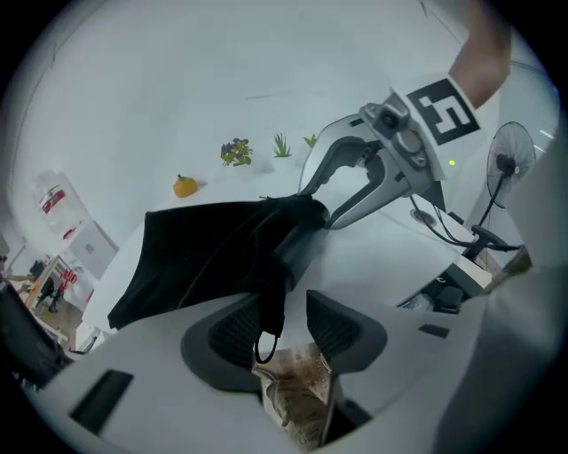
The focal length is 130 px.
> How much distance lies between the surface at (291, 112) and the drawstring at (265, 341), point to point?
A: 15.4 cm
B: 32.1 cm
C: 67.0 cm
D: 7.4 cm
C
> Order the surface at (280, 141) and the drawstring at (265, 341) by distance to the camera: which is closest?
A: the drawstring at (265, 341)
B: the surface at (280, 141)
A
> Who's farther from the camera here, the surface at (230, 182) or the surface at (358, 188)?
A: the surface at (230, 182)
B: the surface at (358, 188)
A
